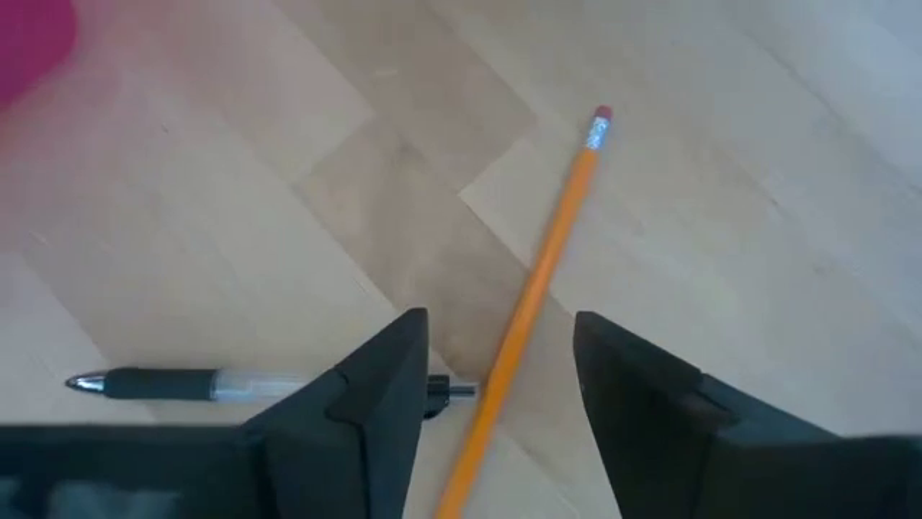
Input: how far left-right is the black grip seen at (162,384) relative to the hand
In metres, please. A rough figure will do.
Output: left 0.12
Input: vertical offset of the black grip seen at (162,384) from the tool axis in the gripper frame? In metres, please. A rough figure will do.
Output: down 0.04
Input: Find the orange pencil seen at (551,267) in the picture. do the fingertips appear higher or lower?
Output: lower
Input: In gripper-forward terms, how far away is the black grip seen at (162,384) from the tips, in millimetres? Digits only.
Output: 43
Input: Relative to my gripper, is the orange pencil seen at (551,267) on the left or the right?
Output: right
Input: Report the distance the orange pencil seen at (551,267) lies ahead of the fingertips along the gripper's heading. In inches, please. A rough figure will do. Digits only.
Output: 3
